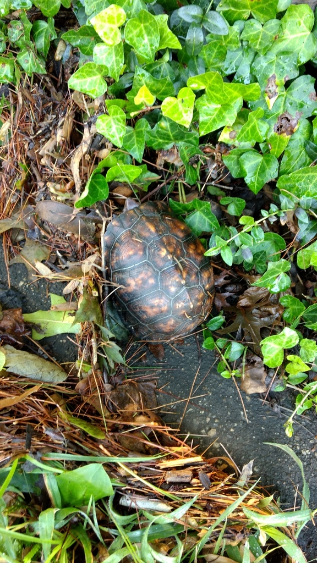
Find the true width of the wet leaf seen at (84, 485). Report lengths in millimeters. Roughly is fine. 46
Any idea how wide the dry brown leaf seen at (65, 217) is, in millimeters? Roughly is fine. 24
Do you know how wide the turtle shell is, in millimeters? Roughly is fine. 97
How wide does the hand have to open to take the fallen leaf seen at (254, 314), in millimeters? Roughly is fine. 46
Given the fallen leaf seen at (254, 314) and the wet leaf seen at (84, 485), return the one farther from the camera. fallen leaf
